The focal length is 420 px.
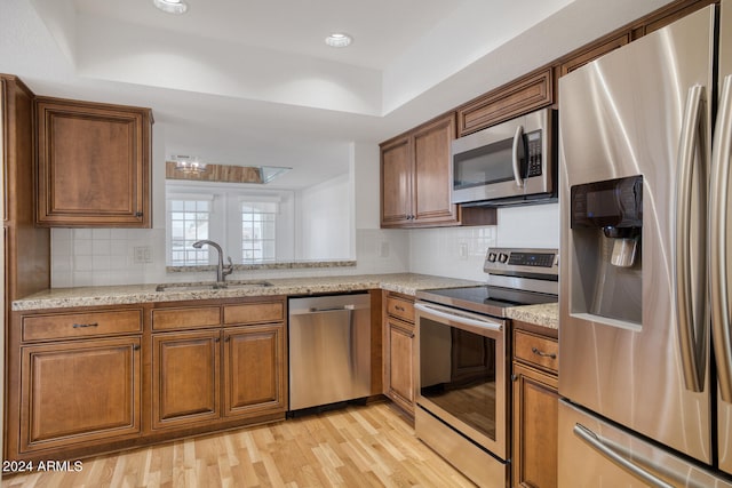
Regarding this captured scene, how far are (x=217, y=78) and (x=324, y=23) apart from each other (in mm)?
688

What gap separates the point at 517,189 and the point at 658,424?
4.06 feet

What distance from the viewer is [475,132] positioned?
250 cm

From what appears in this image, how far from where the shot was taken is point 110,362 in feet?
7.69

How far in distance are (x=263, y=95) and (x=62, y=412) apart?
2097 millimetres

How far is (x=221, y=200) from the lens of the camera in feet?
20.7

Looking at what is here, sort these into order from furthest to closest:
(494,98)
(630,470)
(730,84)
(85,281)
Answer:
(85,281) > (494,98) > (630,470) > (730,84)

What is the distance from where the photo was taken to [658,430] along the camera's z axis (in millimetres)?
1114

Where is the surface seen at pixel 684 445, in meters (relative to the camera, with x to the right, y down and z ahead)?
(0.80, 0.51, 1.05)

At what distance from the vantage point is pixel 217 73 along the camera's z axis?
2404 millimetres

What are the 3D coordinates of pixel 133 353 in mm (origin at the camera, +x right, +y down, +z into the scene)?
(-1329, 627, 2385)

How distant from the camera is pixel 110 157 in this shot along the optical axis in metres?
2.59

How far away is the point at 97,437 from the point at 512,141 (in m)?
2.76

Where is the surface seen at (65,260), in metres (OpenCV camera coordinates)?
(-1.97, 0.11, 2.74)

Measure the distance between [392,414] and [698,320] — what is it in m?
2.22

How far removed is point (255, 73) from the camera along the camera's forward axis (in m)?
2.50

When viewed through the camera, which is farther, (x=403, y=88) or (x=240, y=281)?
(x=240, y=281)

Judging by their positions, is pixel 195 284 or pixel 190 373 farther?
pixel 195 284

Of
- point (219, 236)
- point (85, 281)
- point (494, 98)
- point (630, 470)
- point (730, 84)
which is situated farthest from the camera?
point (219, 236)

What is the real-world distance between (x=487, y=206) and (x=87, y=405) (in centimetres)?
261

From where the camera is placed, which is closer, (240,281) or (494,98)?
(494,98)

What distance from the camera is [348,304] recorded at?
288 centimetres

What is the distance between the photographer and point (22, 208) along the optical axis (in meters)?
2.29
